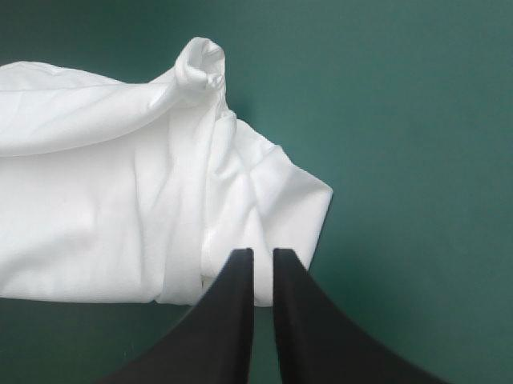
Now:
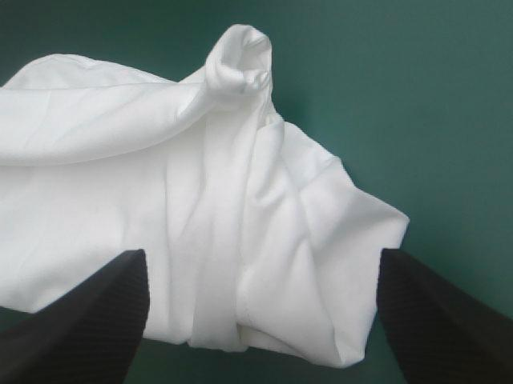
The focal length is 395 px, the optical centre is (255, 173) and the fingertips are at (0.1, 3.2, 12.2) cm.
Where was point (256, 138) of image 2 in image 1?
[215, 128]
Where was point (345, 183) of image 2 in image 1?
[285, 161]
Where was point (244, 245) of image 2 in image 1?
[207, 212]
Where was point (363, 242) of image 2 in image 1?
[299, 209]
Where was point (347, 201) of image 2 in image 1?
[286, 175]
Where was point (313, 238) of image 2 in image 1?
[260, 207]
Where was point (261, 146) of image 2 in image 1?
[219, 133]
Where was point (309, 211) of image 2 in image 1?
[257, 185]
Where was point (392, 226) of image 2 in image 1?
[320, 196]
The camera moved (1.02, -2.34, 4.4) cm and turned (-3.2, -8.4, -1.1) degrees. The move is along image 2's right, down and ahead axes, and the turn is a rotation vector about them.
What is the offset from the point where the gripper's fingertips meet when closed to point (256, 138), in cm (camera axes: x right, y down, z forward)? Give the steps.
Match in image 1: (215, 128)
Lens distortion: small
Corrected for the turn = (215, 128) rotated by (3.2, 8.4, 1.1) degrees = (274, 105)
Parallax in y = 105 − 138 = -33 px
Pixels from centre = 105 − 173 = -68 px
Depth = (focal length × move down − pixels from centre × move ahead) ÷ parallax = (395 × (-2.34) − (-68) × 4.4) ÷ (-33) = (-924.3 − (-299.2)) ÷ (-33) = -625.1 ÷ (-33) = 18.9 cm
Right of the camera = (x − centre x) × depth ÷ focal length = (256 − 255) × 18.9 ÷ 395 = 0.0 cm
Down from the camera = (y − centre y) × depth ÷ focal length = (138 − 173) × 18.9 ÷ 395 = -1.7 cm
From the fingertips = (right, down, depth) − fingertips = (0.0, -1.7, 18.9) − (0.1, 3.2, 12.2) = (-0.1, -4.9, 6.7) cm
Is that point where the fingertips would close? no
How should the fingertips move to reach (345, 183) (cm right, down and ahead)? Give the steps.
Match in image 1: (285, 161)
Lens distortion: small
Corrected for the turn = (285, 161) rotated by (3.2, 8.4, 1.1) degrees = (345, 139)
Parallax in y = 139 − 183 = -44 px
Pixels from centre = 139 − 173 = -34 px
Depth = (focal length × move down − pixels from centre × move ahead) ÷ parallax = (395 × (-2.34) − (-34) × 4.4) ÷ (-44) = (-924.3 − (-149.6)) ÷ (-44) = -774.7 ÷ (-44) = 17.6 cm
Right of the camera = (x − centre x) × depth ÷ focal length = (345 − 255) × 17.6 ÷ 395 = 4.0 cm
Down from the camera = (y − centre y) × depth ÷ focal length = (183 − 173) × 17.6 ÷ 395 = 0.4 cm
From the fingertips = (right, down, depth) − fingertips = (4.0, 0.4, 17.6) − (0.1, 3.2, 12.2) = (3.9, -2.8, 5.4) cm
Is that point where the fingertips would close? no
